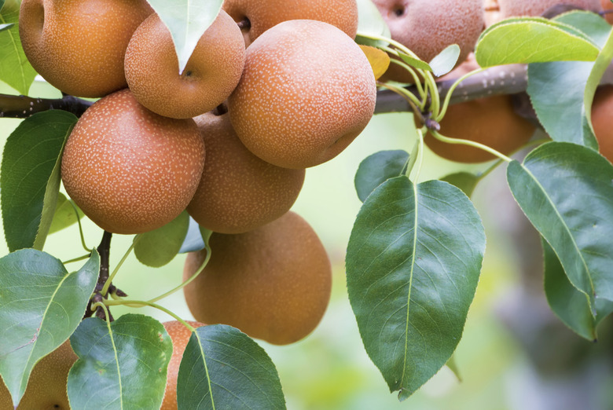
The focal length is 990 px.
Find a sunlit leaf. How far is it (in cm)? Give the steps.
Pixel: (413, 276)
Endpoints: (402, 399), (423, 182)
Apparent size = √((423 − 402)² + (399 − 182)²) = 218 px
True size ≈ 11.0 cm
Distance from the camera = focal length × true size ÷ apparent size = 990 × 11.0 ÷ 218 = 50.0 cm
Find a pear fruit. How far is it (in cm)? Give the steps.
Pixel: (302, 93)
Endpoints: (259, 156), (344, 34)
Apparent size = √((344 − 259)² + (156 − 34)²) = 149 px
True size ≈ 7.1 cm
Distance from the camera = focal length × true size ÷ apparent size = 990 × 7.1 ÷ 149 = 47.2 cm
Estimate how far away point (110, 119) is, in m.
0.47
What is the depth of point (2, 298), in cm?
44.8
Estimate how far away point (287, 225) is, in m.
0.62
